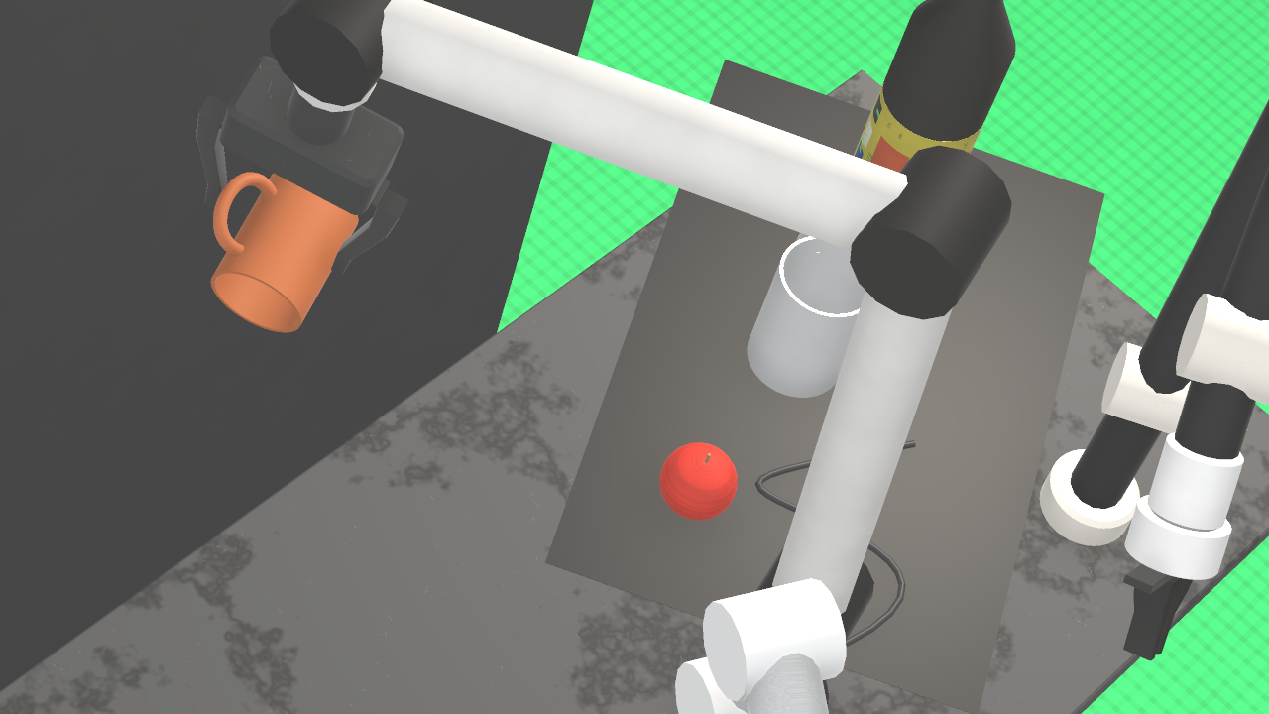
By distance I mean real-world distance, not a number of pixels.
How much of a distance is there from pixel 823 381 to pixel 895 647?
0.775 ft

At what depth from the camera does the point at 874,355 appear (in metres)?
2.012

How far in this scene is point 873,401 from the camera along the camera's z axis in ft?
6.702

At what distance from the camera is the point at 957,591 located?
2499mm

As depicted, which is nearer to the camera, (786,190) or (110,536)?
(786,190)

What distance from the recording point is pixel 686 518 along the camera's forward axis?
8.115 ft

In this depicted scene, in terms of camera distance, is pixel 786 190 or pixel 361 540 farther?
pixel 361 540

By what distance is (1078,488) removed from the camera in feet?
8.294

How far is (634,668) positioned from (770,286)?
1.114 feet

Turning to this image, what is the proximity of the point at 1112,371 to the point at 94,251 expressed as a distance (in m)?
0.830

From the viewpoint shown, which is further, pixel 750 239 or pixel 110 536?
pixel 110 536

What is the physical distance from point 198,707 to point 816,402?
0.579 meters

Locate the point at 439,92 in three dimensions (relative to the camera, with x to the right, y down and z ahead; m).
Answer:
(-0.121, -0.164, 1.981)

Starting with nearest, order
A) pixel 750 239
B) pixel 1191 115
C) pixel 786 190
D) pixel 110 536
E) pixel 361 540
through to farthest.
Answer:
pixel 786 190, pixel 361 540, pixel 750 239, pixel 110 536, pixel 1191 115

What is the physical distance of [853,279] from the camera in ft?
8.379

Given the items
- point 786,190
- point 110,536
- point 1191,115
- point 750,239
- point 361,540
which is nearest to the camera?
point 786,190

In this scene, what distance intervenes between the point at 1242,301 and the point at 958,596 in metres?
0.503

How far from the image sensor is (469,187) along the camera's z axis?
123.12 inches

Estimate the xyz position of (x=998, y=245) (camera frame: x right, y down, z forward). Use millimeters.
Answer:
(310, -95, 2715)

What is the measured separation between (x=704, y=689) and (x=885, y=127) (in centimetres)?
62.3

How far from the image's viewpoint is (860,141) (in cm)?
263.9

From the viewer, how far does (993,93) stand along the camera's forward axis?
99.79 inches

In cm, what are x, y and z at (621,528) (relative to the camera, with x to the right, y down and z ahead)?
(-1.0, 13.2, 246.9)
